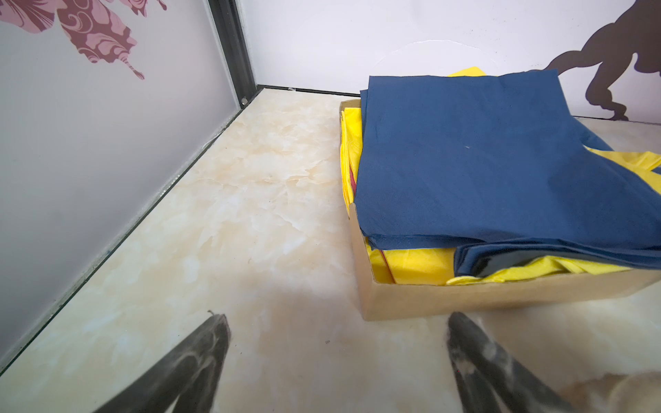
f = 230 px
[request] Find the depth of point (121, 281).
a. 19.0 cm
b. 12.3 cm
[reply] a
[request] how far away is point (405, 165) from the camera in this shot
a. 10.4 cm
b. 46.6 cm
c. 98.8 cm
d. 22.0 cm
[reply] d
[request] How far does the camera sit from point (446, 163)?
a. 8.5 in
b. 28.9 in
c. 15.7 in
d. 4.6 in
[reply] a
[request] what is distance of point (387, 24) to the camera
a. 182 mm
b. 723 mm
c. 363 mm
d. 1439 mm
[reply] c
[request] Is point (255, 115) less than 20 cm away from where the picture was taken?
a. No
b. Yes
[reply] a
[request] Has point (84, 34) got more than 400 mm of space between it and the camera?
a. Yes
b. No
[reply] b
